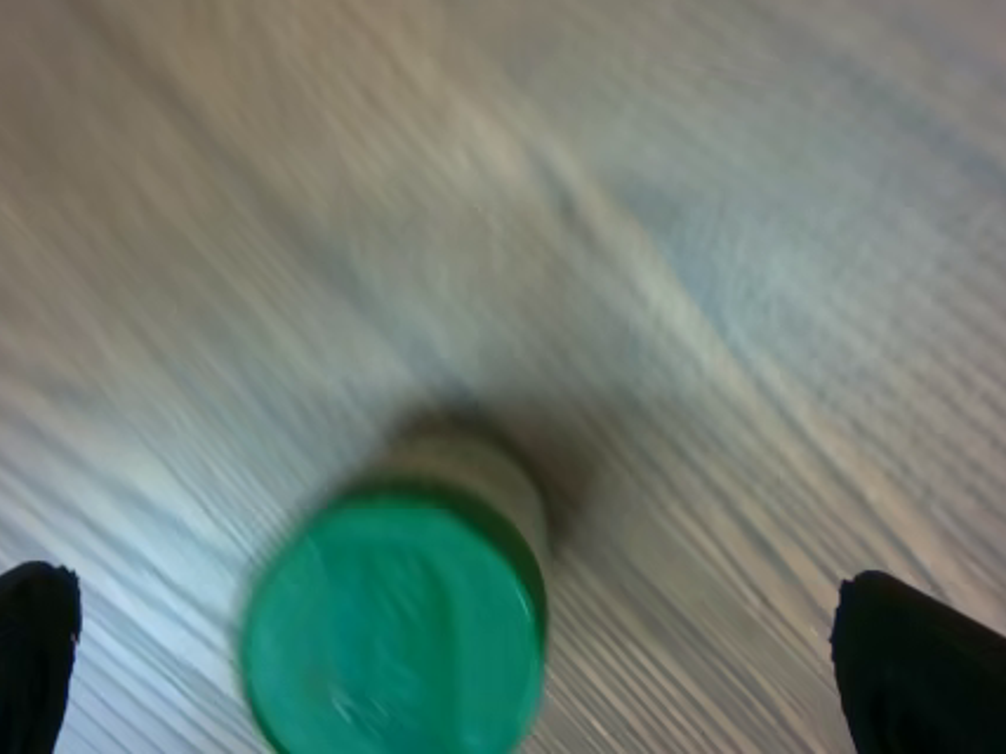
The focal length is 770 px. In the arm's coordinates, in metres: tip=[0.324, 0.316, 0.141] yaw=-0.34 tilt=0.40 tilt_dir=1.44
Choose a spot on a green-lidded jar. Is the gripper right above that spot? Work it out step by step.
Green-lidded jar: pixel (392, 646)
Going straight down, the gripper lands at: (515, 423)
Gap right in the picture ≈ -0.020 m
Gap up in the picture ≈ -0.029 m
Picture right, in the arm's axes = (cos(yaw), sin(yaw)) = (cos(-0.34), sin(-0.34)) = (0.943, -0.333)
Picture up, in the arm's axes = (-sin(yaw), cos(yaw)) = (0.333, 0.943)
Move = gap right × picture right + gap up × picture up = -0.020 × (0.943, -0.333) + (-0.029) × (0.333, 0.943) = (-0.029, -0.021) m
New position = tip + move = (0.324, 0.316) + (-0.029, -0.021) = (0.295, 0.295) m
Distance to move = √((-0.029)² + (-0.021)²) = 0.036 m
Lined up (within 0.02 m)? 0.036 ≥ 0.02, so no
